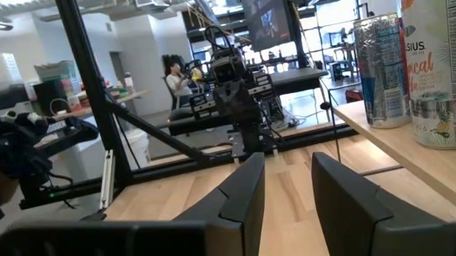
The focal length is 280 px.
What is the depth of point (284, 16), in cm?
111.4
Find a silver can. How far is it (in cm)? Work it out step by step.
Position in the image: (381, 61)
Opposite edges: (375, 17), (389, 128)
Span in pixels = √((389 − 375)² + (128 − 17)²) = 112 px
Real span ≈ 13.4 cm
Distance from the camera = focal length × real span / span in pixels = 280 × 13.4 / 112 = 33.5 cm
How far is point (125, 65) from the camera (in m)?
4.80
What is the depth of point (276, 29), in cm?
121.7
